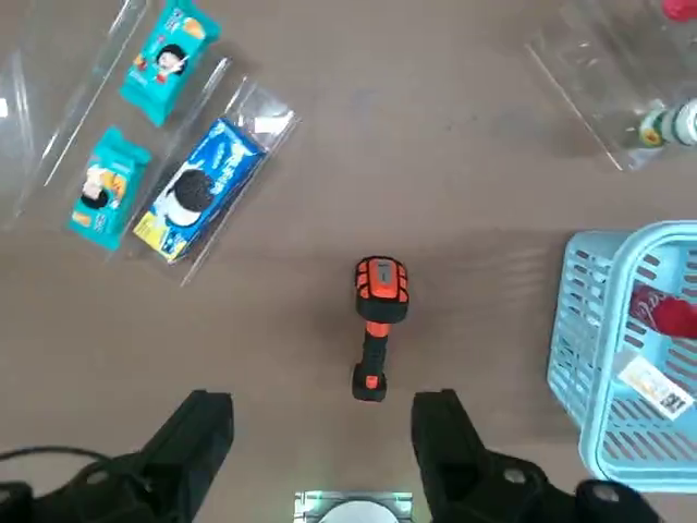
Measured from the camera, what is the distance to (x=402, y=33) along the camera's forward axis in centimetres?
54.6

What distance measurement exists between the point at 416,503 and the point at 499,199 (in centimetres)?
52.4

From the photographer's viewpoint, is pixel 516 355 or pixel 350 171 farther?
pixel 516 355

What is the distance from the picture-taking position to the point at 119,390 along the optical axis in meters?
0.656

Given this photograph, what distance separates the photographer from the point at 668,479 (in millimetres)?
501

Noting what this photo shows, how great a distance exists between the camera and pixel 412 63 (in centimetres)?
55.4

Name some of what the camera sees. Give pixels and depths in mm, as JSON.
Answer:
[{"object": "barcode scanner", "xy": [375, 323], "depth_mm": 557}, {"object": "blue shopping basket", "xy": [576, 361], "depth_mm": 557}]

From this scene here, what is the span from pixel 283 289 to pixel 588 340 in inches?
16.21

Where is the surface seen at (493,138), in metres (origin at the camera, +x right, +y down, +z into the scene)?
(0.195, -0.175, 0.578)

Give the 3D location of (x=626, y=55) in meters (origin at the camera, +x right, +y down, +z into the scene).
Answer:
(0.366, -0.281, 0.556)

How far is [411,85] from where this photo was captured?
560 millimetres

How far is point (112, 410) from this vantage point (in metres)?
0.663

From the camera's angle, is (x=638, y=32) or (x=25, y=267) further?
(x=25, y=267)

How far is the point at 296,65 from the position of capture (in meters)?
0.552

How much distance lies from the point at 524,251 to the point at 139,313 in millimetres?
577

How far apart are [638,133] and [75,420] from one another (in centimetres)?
94.3

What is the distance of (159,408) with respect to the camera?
26.15 inches

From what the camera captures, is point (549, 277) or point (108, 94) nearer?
point (108, 94)
